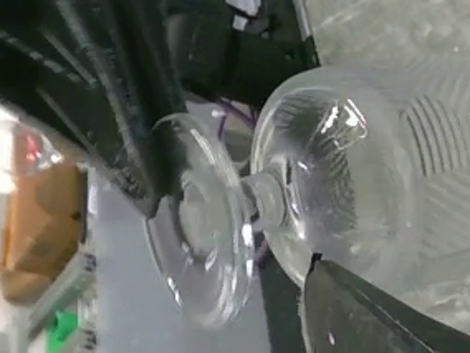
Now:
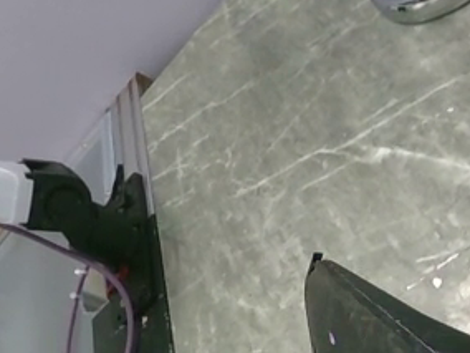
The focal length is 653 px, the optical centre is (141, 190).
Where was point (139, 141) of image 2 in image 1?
out of view
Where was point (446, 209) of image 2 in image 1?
out of view
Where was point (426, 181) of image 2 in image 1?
out of view
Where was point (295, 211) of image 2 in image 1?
out of view
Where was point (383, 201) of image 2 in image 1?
out of view
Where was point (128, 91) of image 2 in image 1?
out of view
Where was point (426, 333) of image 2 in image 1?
on the gripper
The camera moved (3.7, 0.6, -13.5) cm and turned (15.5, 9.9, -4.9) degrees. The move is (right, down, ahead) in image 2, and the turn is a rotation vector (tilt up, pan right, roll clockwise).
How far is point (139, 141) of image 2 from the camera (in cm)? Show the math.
In image 1: out of view, so can't triangulate
Estimated depth ≈ 85.8 cm
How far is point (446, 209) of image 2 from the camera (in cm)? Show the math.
In image 1: out of view, so can't triangulate
Estimated depth ≈ 43.0 cm
